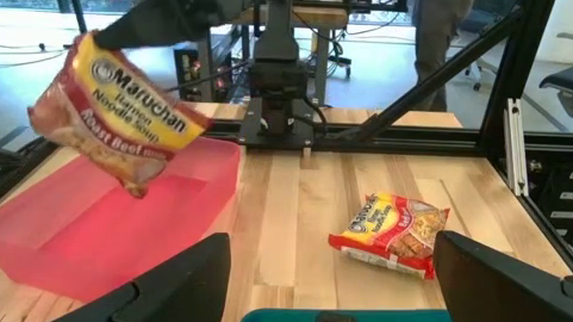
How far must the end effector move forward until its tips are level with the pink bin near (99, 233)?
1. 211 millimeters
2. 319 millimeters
2. 319 millimeters
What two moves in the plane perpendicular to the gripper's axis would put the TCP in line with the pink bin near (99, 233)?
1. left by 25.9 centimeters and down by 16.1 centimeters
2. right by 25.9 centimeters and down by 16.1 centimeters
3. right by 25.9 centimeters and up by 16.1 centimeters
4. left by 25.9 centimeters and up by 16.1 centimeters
1. left by 25.9 centimeters and down by 16.1 centimeters
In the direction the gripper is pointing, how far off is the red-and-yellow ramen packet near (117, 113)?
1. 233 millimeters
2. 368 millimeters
1. 233 millimeters
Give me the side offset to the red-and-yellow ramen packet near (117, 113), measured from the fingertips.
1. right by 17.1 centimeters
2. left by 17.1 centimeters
2. left by 17.1 centimeters
